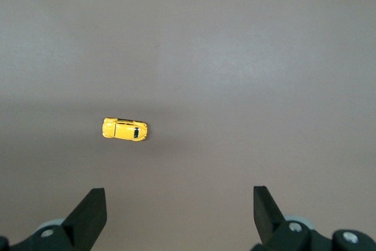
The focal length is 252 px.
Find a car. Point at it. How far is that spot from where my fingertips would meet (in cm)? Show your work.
Where the fingertips would meet: pixel (180, 190), depth ≈ 16.4 cm
Car: pixel (125, 129), depth ≈ 57.3 cm
Forward = object depth - fingertip depth = 57.3 - 16.4 = 40.9 cm
Right of the fingertips ≈ -15.2 cm
Down from the fingertips ≈ 1.0 cm
Distance = √(forward² + right² + down²) = √(40.9² + (-15.2)² + 1.0²) = 43.6 cm
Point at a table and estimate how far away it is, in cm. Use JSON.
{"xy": [180, 199], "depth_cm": 62.7}
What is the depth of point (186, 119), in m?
0.61
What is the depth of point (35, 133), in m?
0.61
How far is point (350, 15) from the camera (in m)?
0.60
